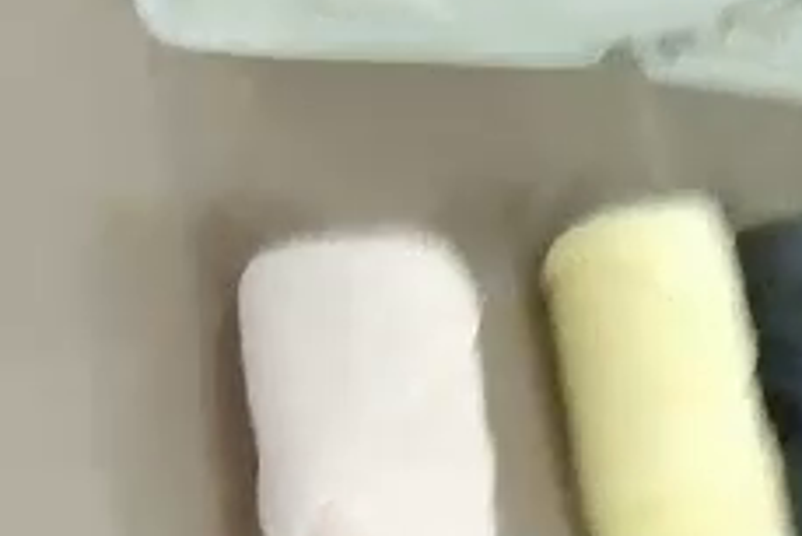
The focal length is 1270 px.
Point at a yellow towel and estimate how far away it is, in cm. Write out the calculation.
Position in the image: (681, 488)
Opposite edges: (579, 476), (768, 438)
Size in the image = sqrt((768 - 579)^2 + (476 - 438)^2) = 193 px
Actual size ≈ 8.2 cm
Distance = focal length * actual size / size in the image = 1270 * 8.2 / 193 = 54.0 cm
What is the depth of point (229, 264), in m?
0.427
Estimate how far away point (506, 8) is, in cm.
46.1
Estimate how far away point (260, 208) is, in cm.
44.3
